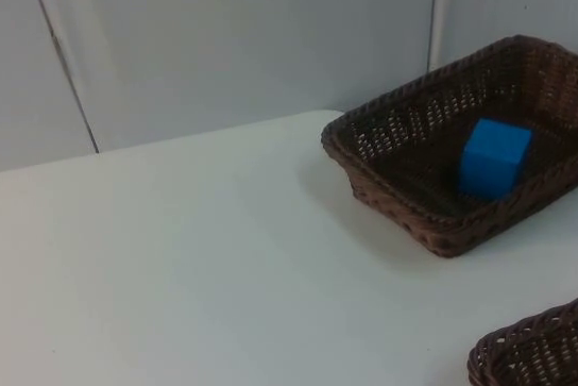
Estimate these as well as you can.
Can I get the width of the blue cube located at (494, 157)?
5.3 centimeters
What depth would a depth sensor at the camera report for the blue cube located at (494, 157)?
58.3 centimeters
